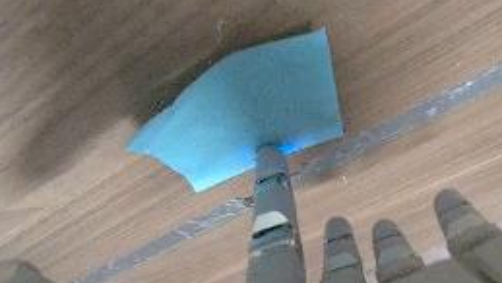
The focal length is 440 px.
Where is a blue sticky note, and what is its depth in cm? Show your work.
Pixel: (258, 99)
Endpoints: (140, 152), (333, 76)
Apparent span = sqrt((333 - 140)^2 + (152 - 76)^2) = 207 px
Real span ≈ 7.9 cm
Distance from the camera = focal length * real span / apparent span = 440 * 7.9 / 207 = 16.8 cm
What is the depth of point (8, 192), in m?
0.177
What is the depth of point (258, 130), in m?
0.178
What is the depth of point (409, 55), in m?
0.164
